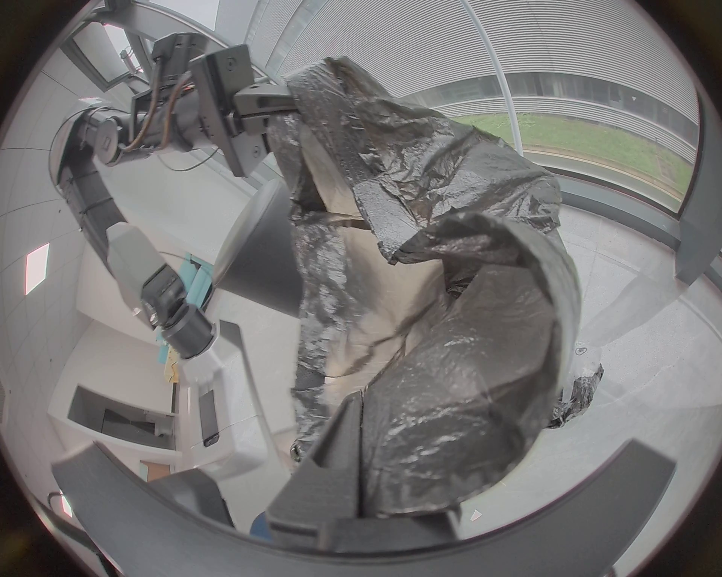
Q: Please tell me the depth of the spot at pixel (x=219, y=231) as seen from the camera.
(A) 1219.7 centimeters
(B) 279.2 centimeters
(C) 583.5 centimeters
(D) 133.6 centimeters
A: (B)
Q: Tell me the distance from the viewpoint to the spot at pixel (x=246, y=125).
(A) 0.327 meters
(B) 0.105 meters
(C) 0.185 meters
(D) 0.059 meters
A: (B)
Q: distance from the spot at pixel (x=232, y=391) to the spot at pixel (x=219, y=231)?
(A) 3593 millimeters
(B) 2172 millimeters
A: (A)
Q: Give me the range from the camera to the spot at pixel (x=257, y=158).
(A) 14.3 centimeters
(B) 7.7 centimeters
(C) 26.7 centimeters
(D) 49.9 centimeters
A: (A)
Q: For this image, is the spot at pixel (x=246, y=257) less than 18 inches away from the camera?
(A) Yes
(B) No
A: (A)
